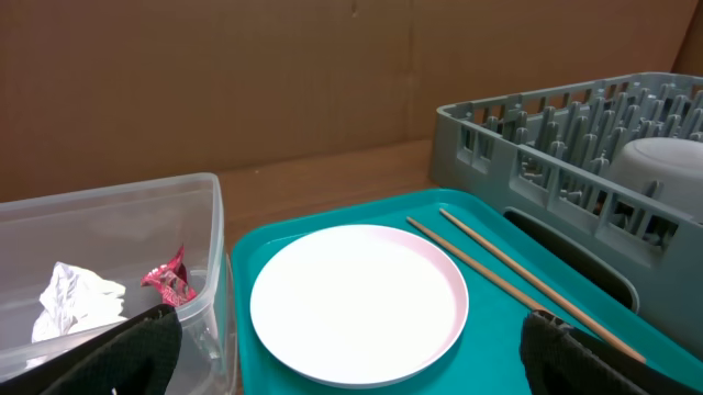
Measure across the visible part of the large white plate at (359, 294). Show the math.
Real span ≈ 17.8 cm
Edge pixels: (250, 306), (467, 306)
Apparent span = 467 − 250 = 217 px
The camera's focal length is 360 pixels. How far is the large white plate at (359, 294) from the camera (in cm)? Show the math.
Depth = focal length × real span ÷ apparent span = 360 × 17.8 ÷ 217 = 29.5 cm
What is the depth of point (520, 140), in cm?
56.1
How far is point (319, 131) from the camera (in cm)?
60.8
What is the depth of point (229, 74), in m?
0.526
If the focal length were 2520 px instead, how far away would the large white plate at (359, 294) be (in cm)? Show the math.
Depth = focal length × real span ÷ apparent span = 2520 × 17.8 ÷ 217 = 206.7 cm
